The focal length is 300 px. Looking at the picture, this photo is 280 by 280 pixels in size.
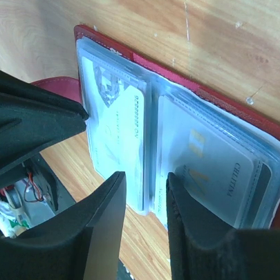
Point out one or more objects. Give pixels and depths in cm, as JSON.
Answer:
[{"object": "whitish card", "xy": [117, 131], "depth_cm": 16.9}]

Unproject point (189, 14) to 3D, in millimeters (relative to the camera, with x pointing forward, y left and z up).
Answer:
(112, -19, 48)

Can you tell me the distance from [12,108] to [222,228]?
0.135 m

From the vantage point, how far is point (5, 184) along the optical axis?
0.444m

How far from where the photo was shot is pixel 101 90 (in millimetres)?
164

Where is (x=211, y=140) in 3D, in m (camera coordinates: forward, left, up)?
(0.114, -0.028, 0.000)

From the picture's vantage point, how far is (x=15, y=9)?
10.38 inches

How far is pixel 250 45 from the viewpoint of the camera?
97 mm

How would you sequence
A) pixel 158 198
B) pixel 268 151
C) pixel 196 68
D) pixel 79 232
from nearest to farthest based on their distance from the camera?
pixel 79 232 < pixel 268 151 < pixel 196 68 < pixel 158 198

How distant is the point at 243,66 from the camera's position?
0.102m

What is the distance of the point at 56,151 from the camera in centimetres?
34.2

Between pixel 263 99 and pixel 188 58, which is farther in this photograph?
pixel 188 58

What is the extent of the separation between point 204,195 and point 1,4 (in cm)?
27.3

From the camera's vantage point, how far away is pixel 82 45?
0.166 meters

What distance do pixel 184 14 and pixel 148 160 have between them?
0.249ft

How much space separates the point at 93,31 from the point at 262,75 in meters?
0.106

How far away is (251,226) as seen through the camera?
113 mm

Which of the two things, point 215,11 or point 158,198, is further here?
point 158,198
